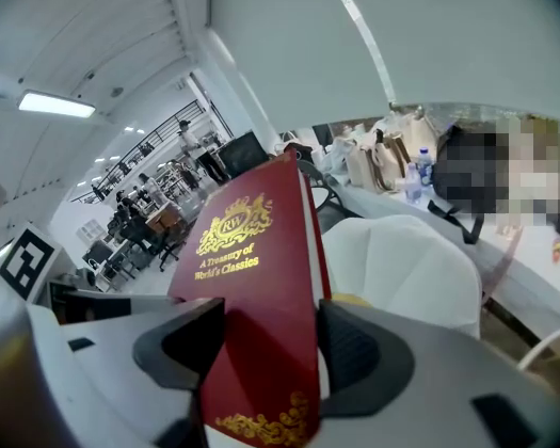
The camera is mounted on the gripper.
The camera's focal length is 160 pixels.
[INFO] camera depth of the point at (251, 163) (centimeters): 170.4
[INFO] estimated depth of the cover at pixel (249, 286) (centimeters): 10.1
[INFO] range to the point at (408, 267) (centimeters): 44.7
